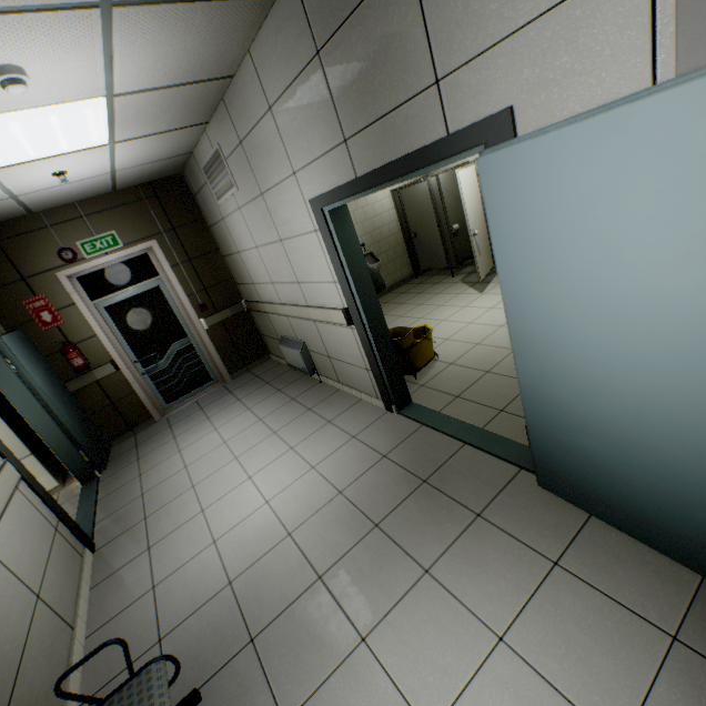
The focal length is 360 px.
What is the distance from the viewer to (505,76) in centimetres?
143

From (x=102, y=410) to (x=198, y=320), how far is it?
6.30 feet

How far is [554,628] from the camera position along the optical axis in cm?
168

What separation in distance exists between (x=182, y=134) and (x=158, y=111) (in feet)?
2.75

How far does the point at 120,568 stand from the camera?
304 cm

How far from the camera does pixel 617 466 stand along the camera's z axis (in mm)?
1745

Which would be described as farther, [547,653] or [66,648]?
[66,648]

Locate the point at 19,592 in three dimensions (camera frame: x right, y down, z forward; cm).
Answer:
(-210, 151, 223)

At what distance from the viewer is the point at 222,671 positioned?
6.62ft

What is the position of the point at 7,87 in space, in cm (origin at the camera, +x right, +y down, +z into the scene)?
(-186, -142, 191)

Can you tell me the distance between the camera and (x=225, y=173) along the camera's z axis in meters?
4.11

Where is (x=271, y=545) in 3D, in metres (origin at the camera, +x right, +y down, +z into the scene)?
(-0.62, 1.47, 2.70)

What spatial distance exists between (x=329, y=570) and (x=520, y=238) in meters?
2.29

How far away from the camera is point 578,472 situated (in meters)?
1.98

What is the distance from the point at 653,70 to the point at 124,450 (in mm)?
6364

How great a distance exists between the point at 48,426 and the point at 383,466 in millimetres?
4185

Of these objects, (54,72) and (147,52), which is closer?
(54,72)

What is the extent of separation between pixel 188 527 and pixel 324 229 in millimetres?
2918

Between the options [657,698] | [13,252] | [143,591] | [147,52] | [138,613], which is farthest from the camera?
[13,252]

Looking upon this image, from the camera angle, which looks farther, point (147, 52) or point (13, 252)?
point (13, 252)

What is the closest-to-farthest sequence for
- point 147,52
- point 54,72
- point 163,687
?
point 163,687, point 54,72, point 147,52

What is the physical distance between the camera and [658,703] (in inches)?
54.0

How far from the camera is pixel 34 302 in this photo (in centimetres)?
474
